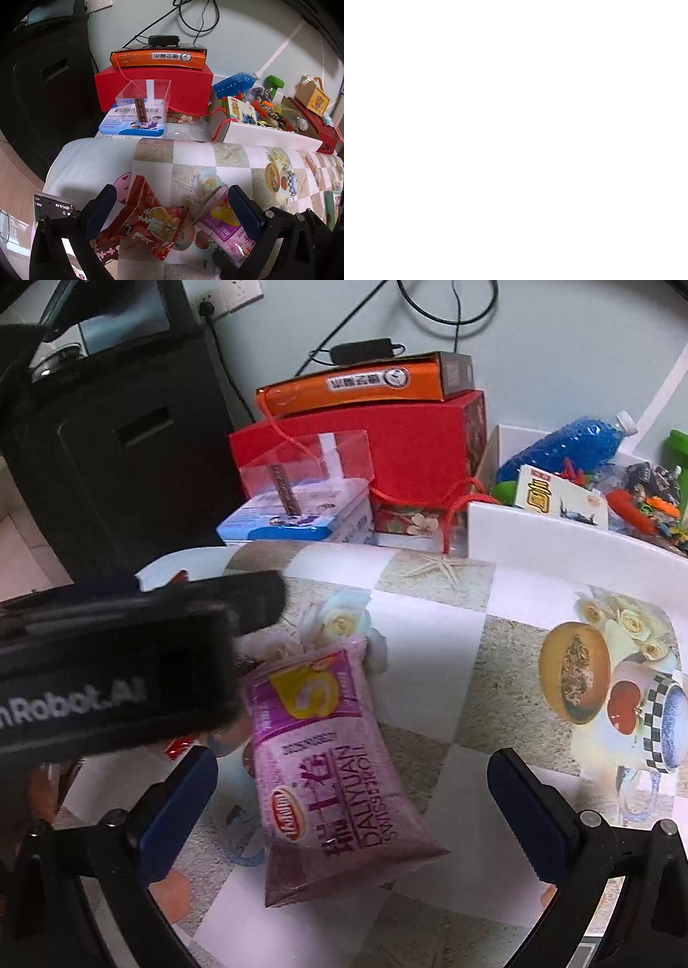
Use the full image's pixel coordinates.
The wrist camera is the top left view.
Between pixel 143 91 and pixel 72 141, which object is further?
pixel 143 91

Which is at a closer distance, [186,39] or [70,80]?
[70,80]

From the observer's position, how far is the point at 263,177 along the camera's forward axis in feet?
0.572

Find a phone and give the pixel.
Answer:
(53, 208)

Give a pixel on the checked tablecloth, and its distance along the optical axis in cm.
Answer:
(232,170), 18.0 cm

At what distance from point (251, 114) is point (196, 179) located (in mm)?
272

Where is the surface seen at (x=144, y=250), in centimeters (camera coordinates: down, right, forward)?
(11.5, -3.0, 11.5)

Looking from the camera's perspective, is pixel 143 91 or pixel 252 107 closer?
pixel 143 91

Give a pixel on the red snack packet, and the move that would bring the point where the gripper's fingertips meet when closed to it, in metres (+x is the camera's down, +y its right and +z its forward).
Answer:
(148, 222), offset (0.029, -0.019, -0.030)

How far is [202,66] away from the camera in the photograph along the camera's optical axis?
0.262 m

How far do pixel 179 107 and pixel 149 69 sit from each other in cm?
12.0

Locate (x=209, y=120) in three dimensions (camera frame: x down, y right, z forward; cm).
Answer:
(-7.6, 10.4, 34.8)

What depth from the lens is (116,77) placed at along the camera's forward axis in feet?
0.908

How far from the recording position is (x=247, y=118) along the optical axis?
306mm

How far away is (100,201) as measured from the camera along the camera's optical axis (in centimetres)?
7.6

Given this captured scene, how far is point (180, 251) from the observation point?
120 millimetres

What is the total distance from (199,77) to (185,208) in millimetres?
269

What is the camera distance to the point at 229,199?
10.1 cm

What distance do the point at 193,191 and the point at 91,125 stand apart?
1.019 feet

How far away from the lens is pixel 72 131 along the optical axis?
0.828 ft
